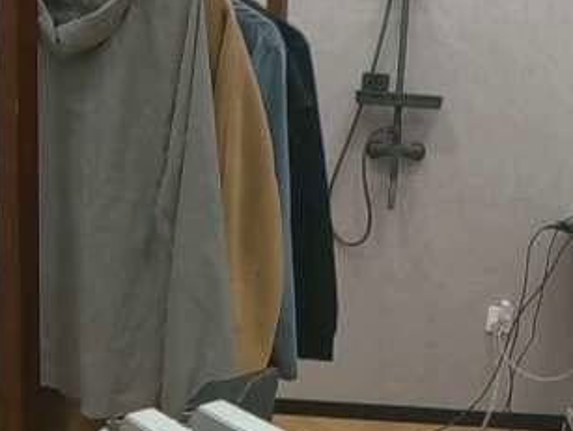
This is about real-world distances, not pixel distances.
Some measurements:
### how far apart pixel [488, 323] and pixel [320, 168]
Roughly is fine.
That's roughly 1.3 m.

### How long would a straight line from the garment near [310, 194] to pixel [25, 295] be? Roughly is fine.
That's roughly 0.5 m.

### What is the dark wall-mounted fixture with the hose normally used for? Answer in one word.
Showering

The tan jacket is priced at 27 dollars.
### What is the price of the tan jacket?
The tan jacket costs 27 dollars.

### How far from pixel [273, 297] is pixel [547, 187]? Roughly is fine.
Approximately 1.5 m.

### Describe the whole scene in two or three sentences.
Several garments in grey, tan, blue and a very dark shade hang in a row on the left. Behind them is a pale wall with a dark shower fixture and hose mounted on it, and cables run along the right side. Two white gripper-like tips poke in at the bottom edge.

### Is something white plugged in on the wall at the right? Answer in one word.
Yes

